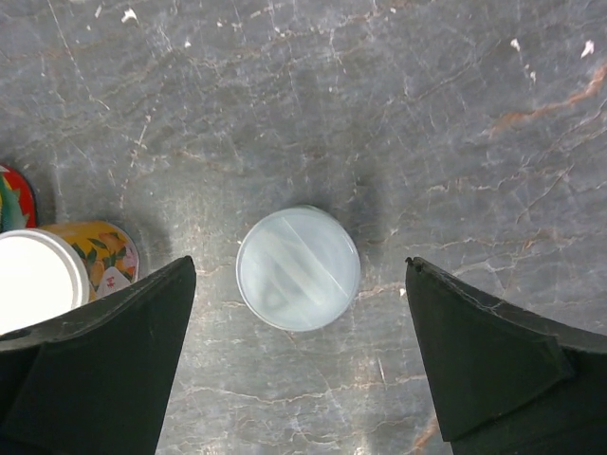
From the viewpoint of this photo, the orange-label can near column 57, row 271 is 20.3cm away.
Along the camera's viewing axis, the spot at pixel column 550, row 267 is 26.2cm out.
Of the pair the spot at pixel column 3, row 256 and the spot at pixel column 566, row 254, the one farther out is the spot at pixel column 566, row 254.
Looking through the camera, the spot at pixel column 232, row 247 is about 27.3cm away.
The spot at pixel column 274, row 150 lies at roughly 26.4cm from the camera.
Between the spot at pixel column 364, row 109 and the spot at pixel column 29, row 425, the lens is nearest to the spot at pixel column 29, row 425.
